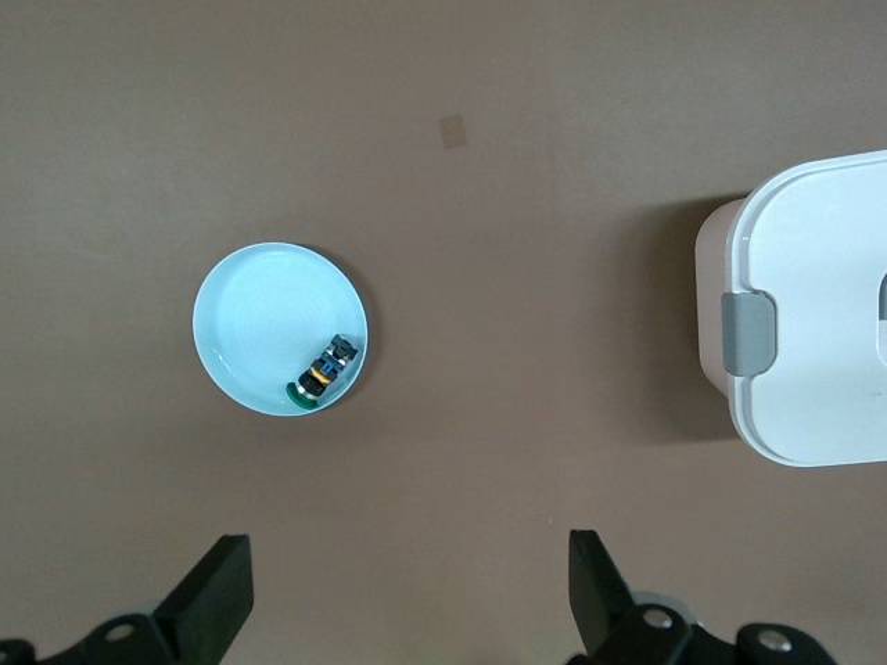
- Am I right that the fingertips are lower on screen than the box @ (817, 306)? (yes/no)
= yes
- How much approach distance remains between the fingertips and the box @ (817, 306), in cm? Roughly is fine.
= 23
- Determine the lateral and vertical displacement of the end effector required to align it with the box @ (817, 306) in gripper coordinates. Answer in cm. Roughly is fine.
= 28 right, 7 up
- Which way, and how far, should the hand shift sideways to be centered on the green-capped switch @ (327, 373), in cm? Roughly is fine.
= 11 left
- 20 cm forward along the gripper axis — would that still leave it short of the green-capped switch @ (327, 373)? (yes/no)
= yes
